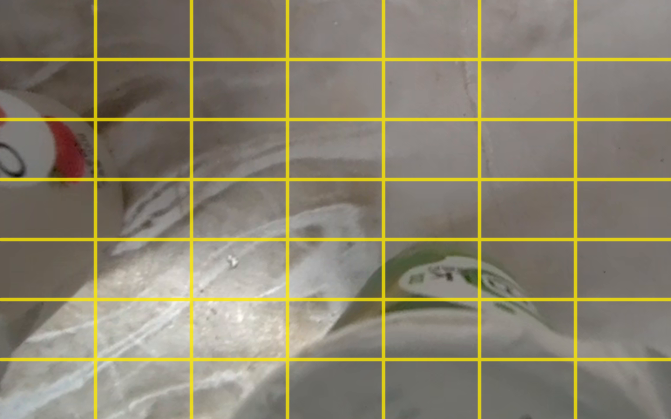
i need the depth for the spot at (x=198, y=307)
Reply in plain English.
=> Roughly 158 millimetres from the viewpoint.
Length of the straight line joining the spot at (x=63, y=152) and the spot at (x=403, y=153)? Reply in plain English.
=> About 71 millimetres.
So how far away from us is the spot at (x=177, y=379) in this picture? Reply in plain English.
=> 163 millimetres.
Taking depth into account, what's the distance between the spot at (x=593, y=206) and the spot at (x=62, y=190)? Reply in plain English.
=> 114 millimetres
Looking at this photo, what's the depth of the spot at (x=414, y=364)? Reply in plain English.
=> 78 millimetres or so.
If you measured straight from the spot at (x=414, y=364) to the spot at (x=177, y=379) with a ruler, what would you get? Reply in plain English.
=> My estimate is 100 millimetres.
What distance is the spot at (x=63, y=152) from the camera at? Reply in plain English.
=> I'd estimate 134 millimetres.
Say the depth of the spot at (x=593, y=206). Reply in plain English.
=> 134 millimetres, roughly.
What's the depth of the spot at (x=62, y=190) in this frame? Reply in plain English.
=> I'd estimate 128 millimetres.
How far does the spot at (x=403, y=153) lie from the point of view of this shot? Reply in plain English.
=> About 140 millimetres.
